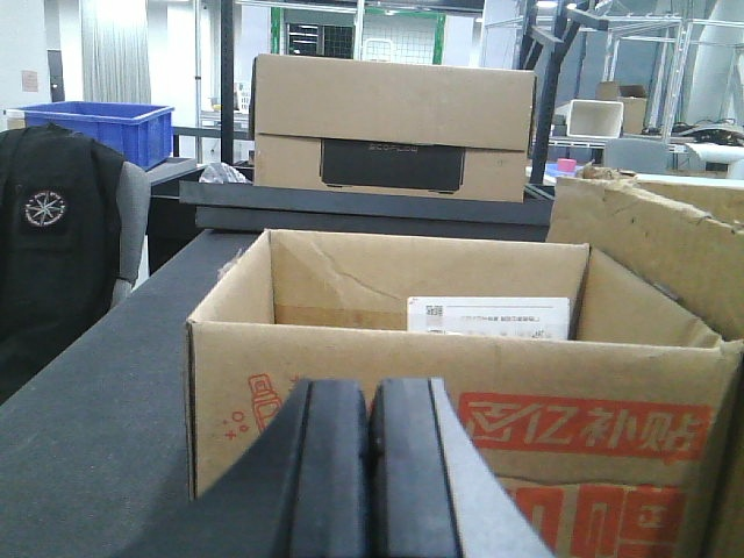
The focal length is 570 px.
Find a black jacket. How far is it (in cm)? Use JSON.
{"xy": [52, 233], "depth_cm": 110.9}
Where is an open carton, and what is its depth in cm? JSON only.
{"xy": [350, 350], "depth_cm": 22.8}
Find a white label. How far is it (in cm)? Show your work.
Location: (488, 317)
Edges: (407, 315), (569, 319)
Size in the image = √((569 - 407)² + (319 - 315)²) = 162 px
Real size ≈ 10.6 cm
Distance = focal length · real size / size in the image = 570 · 10.6 / 162 = 37.3 cm
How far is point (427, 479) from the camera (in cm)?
7.4
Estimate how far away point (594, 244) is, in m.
0.379
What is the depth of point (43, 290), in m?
1.106
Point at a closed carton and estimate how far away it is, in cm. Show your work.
Location: (395, 98)
Edges: (250, 119), (529, 137)
Size in the image = √((529 - 250)² + (137 - 119)²) = 280 px
Real size ≈ 47.7 cm
Distance = focal length · real size / size in the image = 570 · 47.7 / 280 = 97.1 cm
